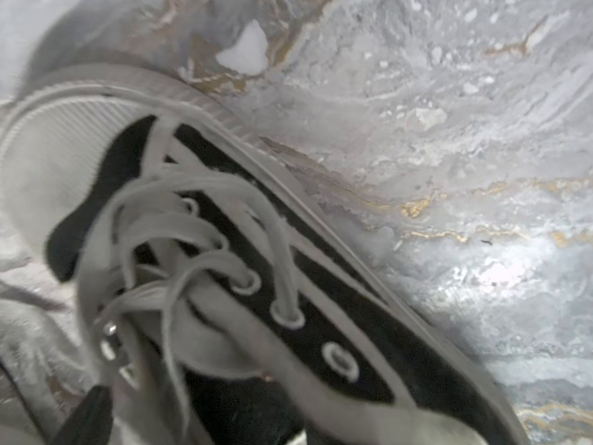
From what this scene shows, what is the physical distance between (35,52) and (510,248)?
223 mm

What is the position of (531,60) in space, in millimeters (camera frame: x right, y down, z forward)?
(83, -56, 154)

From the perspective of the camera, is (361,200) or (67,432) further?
(361,200)

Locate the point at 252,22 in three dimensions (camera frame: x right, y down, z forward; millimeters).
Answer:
(-19, -78, 146)

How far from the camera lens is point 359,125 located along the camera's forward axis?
156 millimetres

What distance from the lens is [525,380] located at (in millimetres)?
182

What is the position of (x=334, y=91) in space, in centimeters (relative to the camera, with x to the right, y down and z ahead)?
(1.4, -5.0, 15.3)

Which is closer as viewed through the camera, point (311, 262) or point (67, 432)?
point (67, 432)

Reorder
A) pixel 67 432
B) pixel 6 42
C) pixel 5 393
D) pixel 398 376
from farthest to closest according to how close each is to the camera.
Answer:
pixel 5 393 > pixel 6 42 > pixel 398 376 > pixel 67 432

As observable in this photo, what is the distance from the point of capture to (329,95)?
154 millimetres

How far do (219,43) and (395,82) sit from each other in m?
0.073

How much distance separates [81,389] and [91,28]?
0.578 ft

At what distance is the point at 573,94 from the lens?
0.157 m

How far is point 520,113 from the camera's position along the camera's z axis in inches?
6.21

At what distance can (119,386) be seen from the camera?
0.323 feet

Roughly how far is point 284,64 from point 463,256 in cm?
10.4

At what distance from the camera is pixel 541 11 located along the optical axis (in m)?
0.150

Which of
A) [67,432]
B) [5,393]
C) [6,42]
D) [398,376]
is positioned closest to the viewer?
[67,432]

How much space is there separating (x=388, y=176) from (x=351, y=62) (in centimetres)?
4.6

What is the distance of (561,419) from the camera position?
0.186 metres

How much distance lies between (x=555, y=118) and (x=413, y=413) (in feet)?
0.412

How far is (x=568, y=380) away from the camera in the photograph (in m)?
0.182

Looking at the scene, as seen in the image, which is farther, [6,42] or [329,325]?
[6,42]
